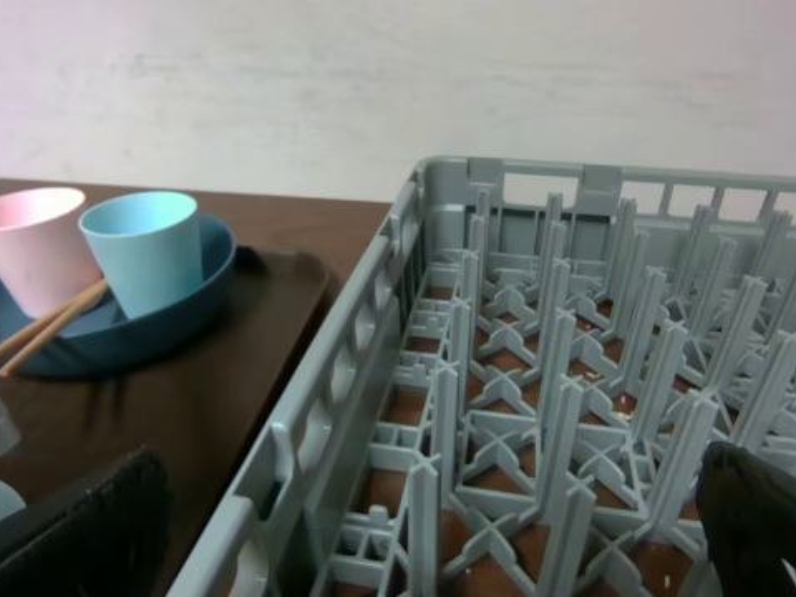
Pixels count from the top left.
Q1. Depth reading at the blue plate near column 106, row 342?
1. 0.336 meters
2. 0.578 meters
A1. 1

Q2. How far does the hand need to go straight ahead to be even with the pinkish-white cup near column 22, row 226?
1. 0.496 meters
2. 0.265 meters
3. 0.076 meters
4. 0.141 meters
A2. 2

Q3. What distance is the light blue cup near column 145, row 282 from the robot's fingertips?
1. 0.166 meters
2. 0.333 meters
A3. 2

Q4. how much do we shift the wrist sideways to center the fingers on the blue plate near column 106, row 342
1. 0.199 meters right
2. 0.199 meters left
A4. 2

Q5. Before grasping the pinkish-white cup near column 22, row 226, does the gripper need to go left?
1. No
2. Yes
A5. 2

